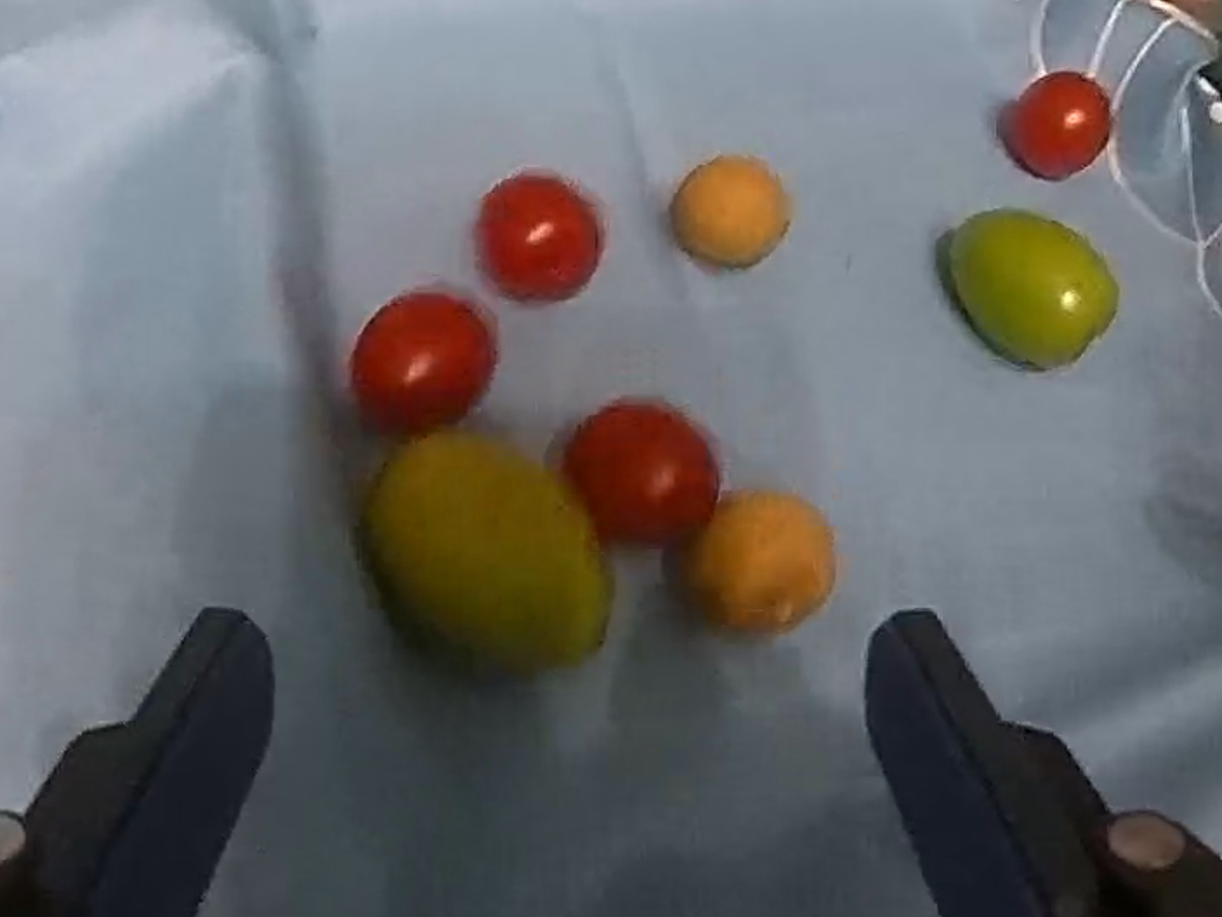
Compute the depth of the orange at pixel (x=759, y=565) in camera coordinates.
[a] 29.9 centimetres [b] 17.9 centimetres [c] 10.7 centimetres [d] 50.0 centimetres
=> b
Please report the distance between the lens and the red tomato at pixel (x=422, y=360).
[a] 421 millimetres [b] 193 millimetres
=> b
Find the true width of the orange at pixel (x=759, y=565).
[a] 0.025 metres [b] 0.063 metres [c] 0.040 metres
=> a
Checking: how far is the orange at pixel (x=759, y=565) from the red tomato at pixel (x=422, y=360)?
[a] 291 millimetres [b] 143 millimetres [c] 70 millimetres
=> c
